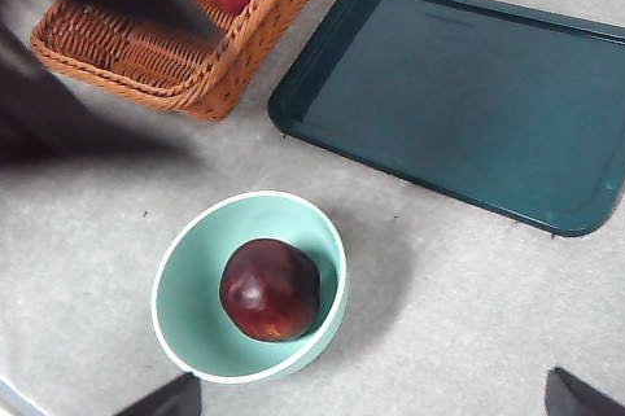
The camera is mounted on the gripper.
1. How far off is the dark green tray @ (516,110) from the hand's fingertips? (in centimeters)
Measured from the fingertips, the dark green tray @ (516,110) is 32.6cm away.
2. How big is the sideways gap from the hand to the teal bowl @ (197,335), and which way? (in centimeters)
Laterally, the teal bowl @ (197,335) lies away from the gripper tips by 10.9cm to the left.
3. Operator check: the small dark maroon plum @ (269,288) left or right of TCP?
Compared with the jaws, the small dark maroon plum @ (269,288) is off to the left.
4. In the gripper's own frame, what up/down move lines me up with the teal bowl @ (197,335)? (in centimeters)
The up/down move of the end effector in its own frame that lines it up with the teal bowl @ (197,335) is 11.0cm down.
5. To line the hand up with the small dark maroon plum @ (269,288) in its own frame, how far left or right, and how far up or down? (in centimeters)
In the gripper's frame, pointing the fingers straight at the small dark maroon plum @ (269,288) calls for a shift of 6.0cm to the left and 7.0cm down.
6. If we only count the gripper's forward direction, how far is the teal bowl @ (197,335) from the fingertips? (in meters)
Along where the gripper points, the separation between its tips and the teal bowl @ (197,335) is 0.215m.
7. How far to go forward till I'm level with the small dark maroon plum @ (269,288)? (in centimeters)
The fingertips would come level with the small dark maroon plum @ (269,288) after a forward move of 19.9cm.
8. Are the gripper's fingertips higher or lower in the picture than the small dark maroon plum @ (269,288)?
The gripper's fingertips are lower in the picture.
